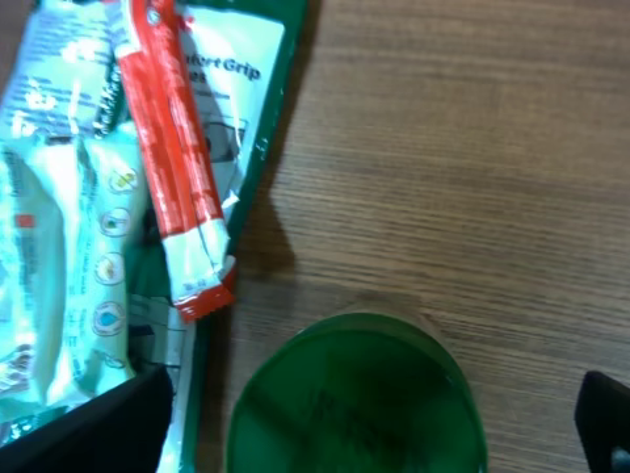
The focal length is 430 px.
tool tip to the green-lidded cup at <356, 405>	1 cm
